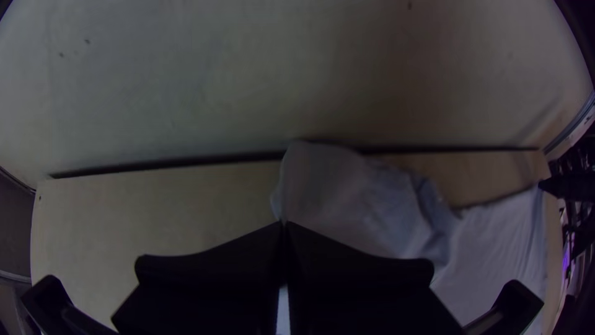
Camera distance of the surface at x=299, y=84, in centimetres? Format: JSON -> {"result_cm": 13.7}
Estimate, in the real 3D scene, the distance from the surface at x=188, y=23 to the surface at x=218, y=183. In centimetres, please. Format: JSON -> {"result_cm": 12.6}
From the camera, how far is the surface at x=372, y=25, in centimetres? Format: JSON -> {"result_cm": 9.5}
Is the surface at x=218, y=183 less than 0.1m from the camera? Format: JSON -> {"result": false}
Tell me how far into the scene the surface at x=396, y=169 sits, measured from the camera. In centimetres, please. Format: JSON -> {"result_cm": 18.9}
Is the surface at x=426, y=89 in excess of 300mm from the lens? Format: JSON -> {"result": false}
